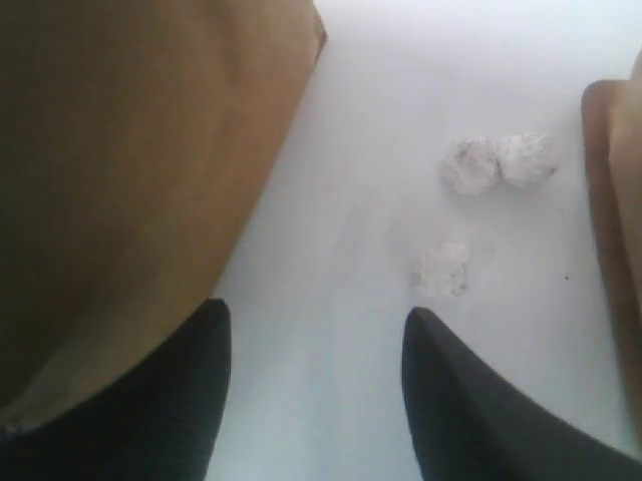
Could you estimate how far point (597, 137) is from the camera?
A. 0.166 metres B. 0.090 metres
A
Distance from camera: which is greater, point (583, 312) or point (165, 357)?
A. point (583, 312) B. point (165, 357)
A
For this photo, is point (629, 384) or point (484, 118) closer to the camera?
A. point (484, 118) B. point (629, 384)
B
